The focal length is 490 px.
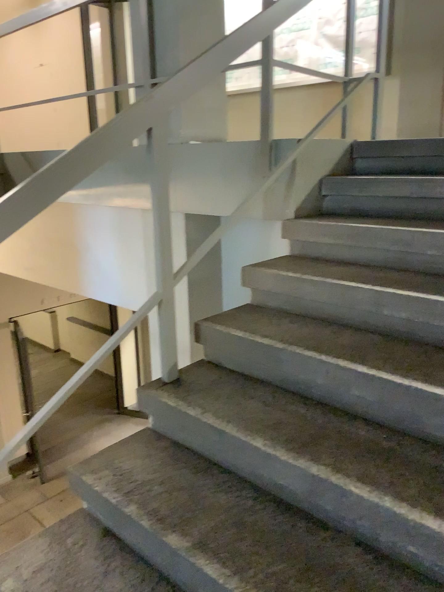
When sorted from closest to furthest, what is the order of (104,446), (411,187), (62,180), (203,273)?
(62,180), (104,446), (411,187), (203,273)

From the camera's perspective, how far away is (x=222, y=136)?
2.70m

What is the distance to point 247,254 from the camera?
2.83 m

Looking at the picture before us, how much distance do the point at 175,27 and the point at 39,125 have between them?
1.35m

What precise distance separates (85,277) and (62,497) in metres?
2.60

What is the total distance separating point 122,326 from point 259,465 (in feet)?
2.04

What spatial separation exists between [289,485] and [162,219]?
0.88 metres

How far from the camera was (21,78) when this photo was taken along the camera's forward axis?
365 cm

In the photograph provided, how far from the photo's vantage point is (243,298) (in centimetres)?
300

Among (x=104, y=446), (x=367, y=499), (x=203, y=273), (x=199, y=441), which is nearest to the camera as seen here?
(x=367, y=499)

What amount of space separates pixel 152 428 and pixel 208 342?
1.18 feet

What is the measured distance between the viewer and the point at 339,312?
5.75ft

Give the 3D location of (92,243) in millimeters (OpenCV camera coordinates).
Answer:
(-1027, -373, 3928)

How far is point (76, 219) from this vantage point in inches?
155

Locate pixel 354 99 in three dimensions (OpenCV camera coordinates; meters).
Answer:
(0.67, -0.96, 2.49)

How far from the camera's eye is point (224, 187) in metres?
2.45

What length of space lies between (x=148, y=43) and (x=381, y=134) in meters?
1.32

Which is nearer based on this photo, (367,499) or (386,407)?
(367,499)

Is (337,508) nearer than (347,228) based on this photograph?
Yes

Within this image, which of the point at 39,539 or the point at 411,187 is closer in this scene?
the point at 39,539

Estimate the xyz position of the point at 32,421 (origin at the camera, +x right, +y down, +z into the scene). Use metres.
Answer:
(-0.53, 0.37, 1.38)

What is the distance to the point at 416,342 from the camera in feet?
5.13

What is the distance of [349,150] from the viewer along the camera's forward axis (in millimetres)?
2398
